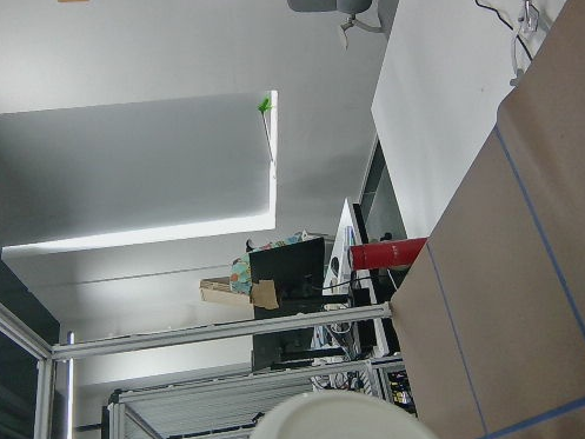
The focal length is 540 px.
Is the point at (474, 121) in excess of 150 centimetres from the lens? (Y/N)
N
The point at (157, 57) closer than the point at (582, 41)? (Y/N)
N
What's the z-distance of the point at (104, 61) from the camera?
297 centimetres
